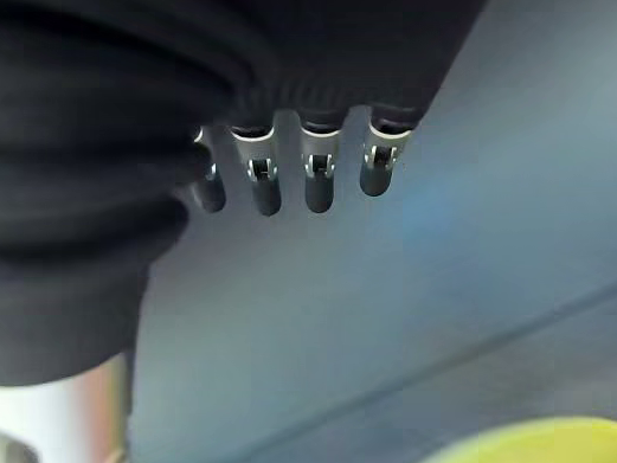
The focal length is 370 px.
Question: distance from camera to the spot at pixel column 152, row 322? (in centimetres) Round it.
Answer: ~37 cm

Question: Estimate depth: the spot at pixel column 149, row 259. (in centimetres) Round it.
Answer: ~7 cm

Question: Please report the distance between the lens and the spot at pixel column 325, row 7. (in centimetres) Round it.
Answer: ~6 cm

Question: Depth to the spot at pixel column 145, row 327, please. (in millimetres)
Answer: ~371 mm

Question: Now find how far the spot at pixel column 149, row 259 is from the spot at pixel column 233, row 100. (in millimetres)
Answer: ~35 mm

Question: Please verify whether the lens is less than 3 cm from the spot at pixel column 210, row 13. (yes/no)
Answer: No

